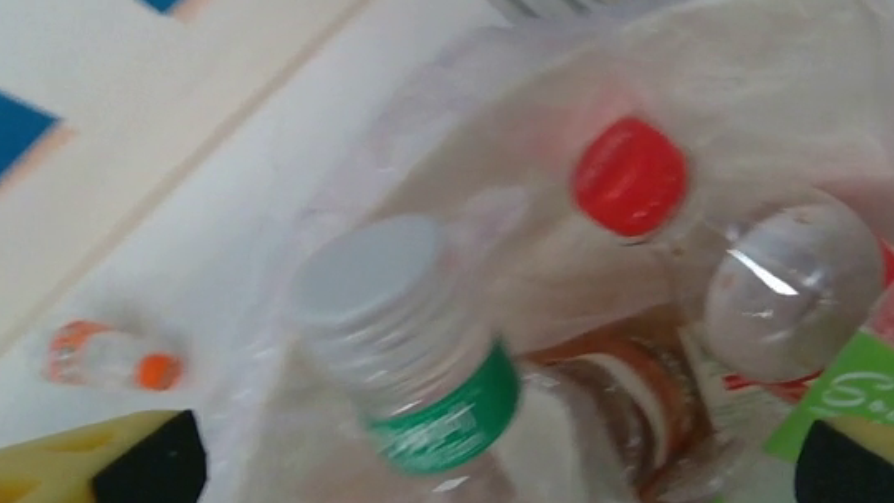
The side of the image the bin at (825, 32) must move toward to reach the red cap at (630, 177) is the left.
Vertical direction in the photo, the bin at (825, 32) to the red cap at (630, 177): down.
